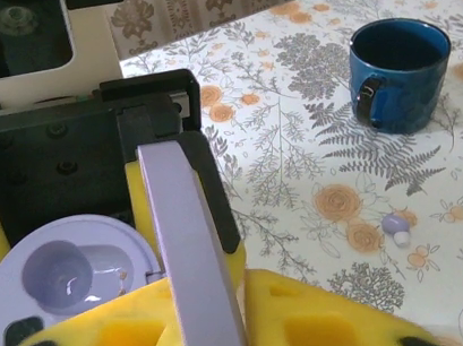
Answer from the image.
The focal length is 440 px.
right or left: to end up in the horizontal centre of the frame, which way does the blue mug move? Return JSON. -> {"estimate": "left"}
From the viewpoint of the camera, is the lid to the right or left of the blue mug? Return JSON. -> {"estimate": "left"}
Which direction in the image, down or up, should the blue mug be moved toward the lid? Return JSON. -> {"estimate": "down"}
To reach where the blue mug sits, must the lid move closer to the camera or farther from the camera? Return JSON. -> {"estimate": "farther"}
